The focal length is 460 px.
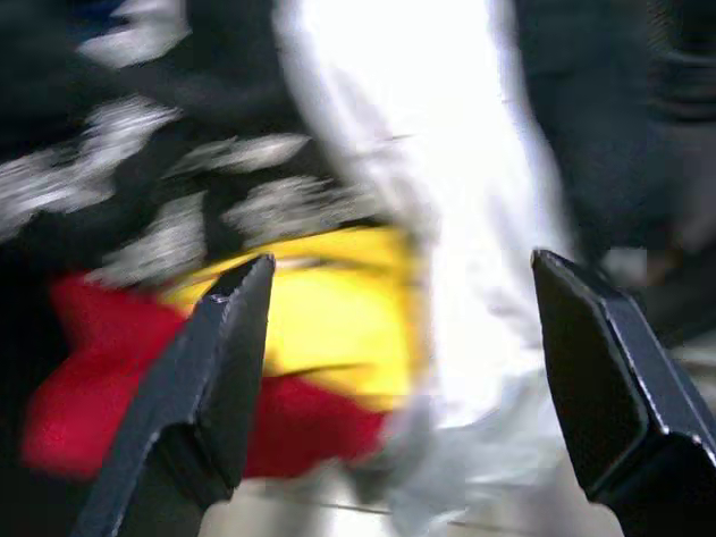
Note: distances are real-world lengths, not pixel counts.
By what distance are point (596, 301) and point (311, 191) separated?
0.559 ft

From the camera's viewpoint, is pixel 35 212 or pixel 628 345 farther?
pixel 35 212

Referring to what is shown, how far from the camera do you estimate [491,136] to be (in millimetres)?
225

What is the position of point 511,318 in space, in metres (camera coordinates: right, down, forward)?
(0.082, 0.027, 0.248)

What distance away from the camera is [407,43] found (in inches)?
8.56

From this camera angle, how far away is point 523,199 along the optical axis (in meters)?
0.231

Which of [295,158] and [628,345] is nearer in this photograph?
[628,345]

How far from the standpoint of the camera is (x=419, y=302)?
0.816 feet

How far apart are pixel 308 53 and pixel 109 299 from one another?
154mm

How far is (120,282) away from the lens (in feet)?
0.762

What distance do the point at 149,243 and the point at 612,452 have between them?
215 millimetres

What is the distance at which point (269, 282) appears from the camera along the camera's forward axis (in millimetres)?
109

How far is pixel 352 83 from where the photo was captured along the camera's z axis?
0.701 ft

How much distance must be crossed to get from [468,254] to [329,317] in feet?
0.258

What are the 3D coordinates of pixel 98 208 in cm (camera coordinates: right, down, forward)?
(-12.1, -2.8, 21.3)

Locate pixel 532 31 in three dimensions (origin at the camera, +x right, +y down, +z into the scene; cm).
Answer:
(8.7, -11.9, 23.0)

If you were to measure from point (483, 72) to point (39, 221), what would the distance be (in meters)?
0.223

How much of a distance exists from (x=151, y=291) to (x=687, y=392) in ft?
0.748

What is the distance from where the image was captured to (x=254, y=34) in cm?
20.4

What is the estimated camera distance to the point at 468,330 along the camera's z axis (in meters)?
0.245

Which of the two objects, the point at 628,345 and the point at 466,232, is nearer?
the point at 628,345
